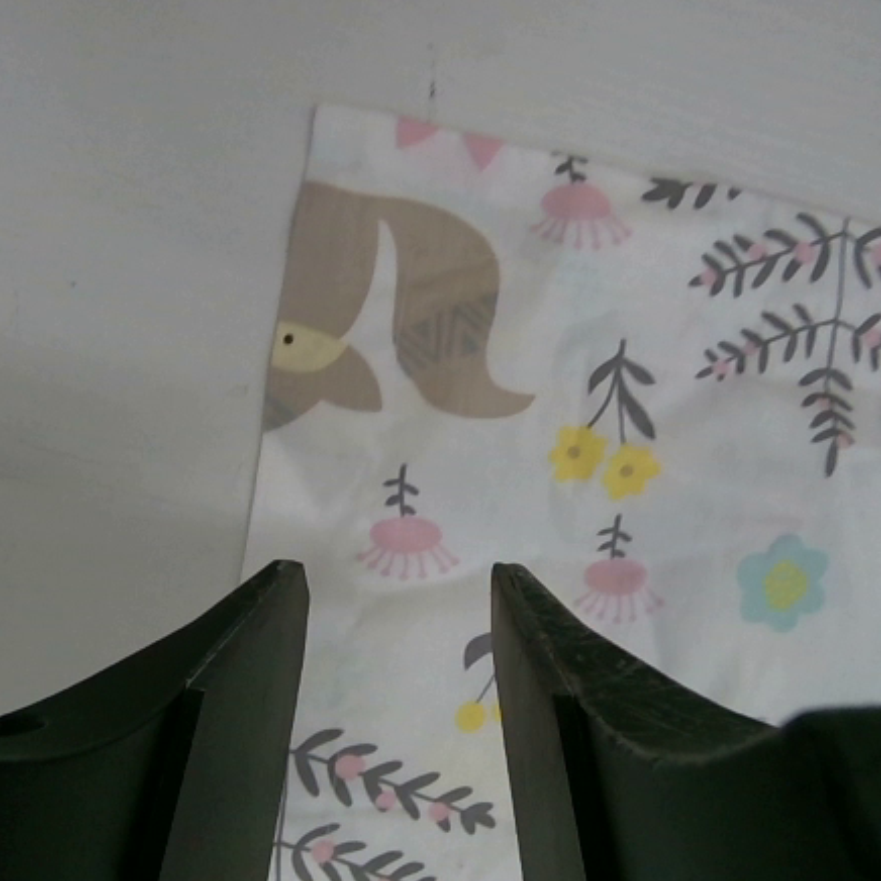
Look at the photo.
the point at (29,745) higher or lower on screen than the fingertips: Lower.
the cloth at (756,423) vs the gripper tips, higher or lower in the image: Higher.
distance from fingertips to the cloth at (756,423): 11.7 centimetres.
